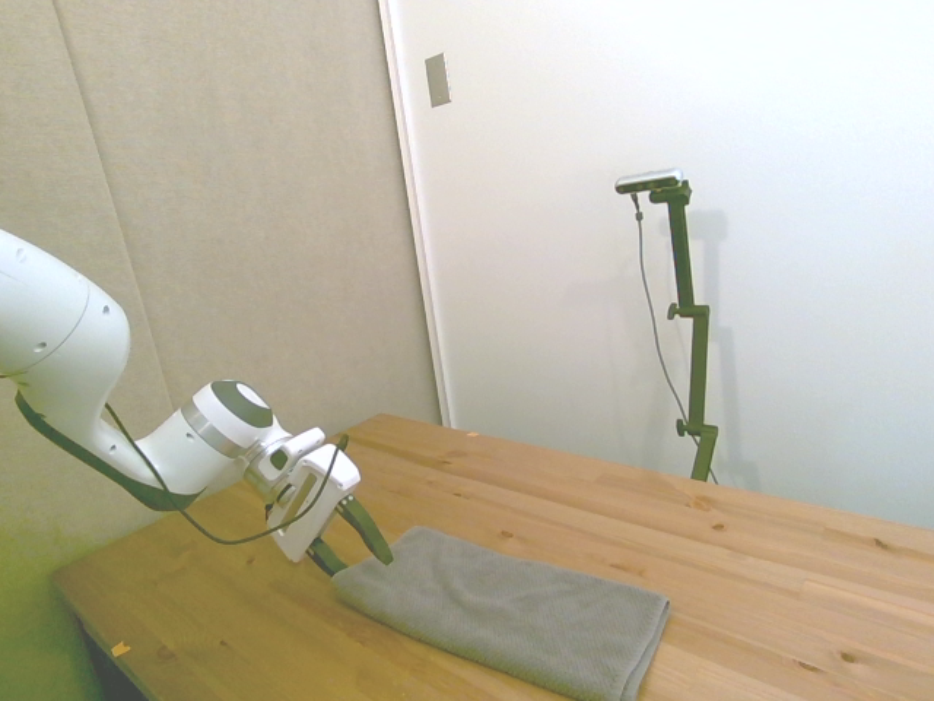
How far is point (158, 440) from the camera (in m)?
0.701
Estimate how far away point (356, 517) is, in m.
0.749
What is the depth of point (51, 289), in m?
0.489
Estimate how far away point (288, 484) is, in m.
0.778
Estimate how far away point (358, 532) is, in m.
0.746
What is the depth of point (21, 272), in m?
0.469
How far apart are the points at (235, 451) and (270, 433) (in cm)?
6.9
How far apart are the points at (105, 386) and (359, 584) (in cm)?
42.0
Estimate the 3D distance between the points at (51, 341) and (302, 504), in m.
0.381
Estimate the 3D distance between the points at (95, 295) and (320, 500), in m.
0.365
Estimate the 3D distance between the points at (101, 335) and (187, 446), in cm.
20.8
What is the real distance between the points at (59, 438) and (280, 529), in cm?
33.0
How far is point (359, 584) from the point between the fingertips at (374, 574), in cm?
4.1
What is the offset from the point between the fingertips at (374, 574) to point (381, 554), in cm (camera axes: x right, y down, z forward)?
1.4, -3.7, -2.9
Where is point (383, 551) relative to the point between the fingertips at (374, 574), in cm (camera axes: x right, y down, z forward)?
1.5, -4.0, -2.5
